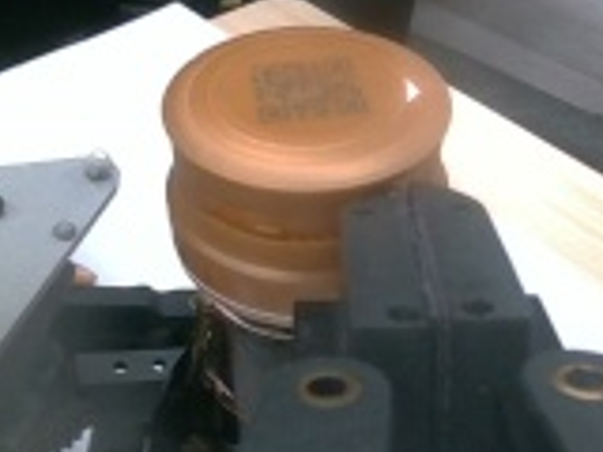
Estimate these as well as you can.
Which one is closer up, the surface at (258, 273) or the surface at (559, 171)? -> surface at (258, 273)
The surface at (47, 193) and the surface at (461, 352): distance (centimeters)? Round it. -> 10
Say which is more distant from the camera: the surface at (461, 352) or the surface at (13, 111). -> surface at (13, 111)
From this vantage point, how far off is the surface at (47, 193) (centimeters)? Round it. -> 16
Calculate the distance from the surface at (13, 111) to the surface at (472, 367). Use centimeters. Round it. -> 47
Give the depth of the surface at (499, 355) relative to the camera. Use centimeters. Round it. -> 8
